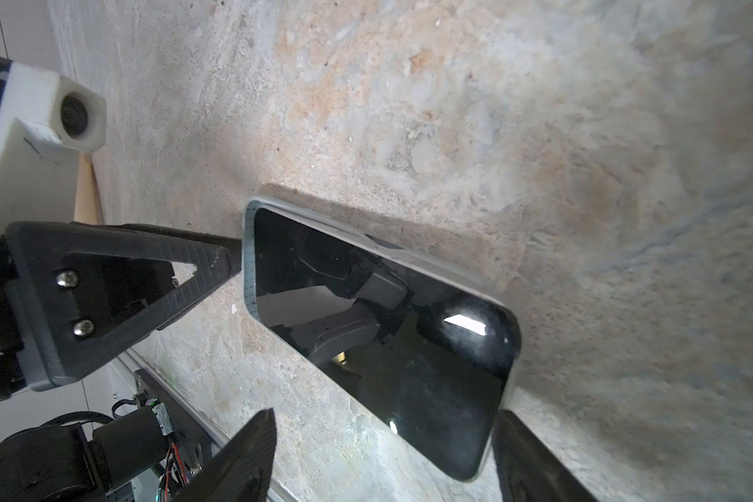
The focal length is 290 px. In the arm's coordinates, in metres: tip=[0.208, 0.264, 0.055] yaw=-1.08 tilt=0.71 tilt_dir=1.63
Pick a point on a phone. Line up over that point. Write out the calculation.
Phone: pixel (397, 322)
Going straight down, the gripper lands at: (419, 385)
Gap right in the picture ≈ -0.011 m
Gap up in the picture ≈ 0.022 m
Picture right, in the arm's axes = (cos(yaw), sin(yaw)) = (cos(-1.08), sin(-1.08)) = (0.471, -0.882)
Picture up, in the arm's axes = (-sin(yaw), cos(yaw)) = (0.882, 0.471)
Move = gap right × picture right + gap up × picture up = -0.011 × (0.471, -0.882) + 0.022 × (0.882, 0.471) = (0.014, 0.020) m
Goal = tip + move = (0.208, 0.264) + (0.014, 0.020) = (0.222, 0.284) m
Distance to move = √(0.014² + 0.020²) = 0.024 m
Lined up before moving (within 0.02 m)? 0.024 ≥ 0.02, so no
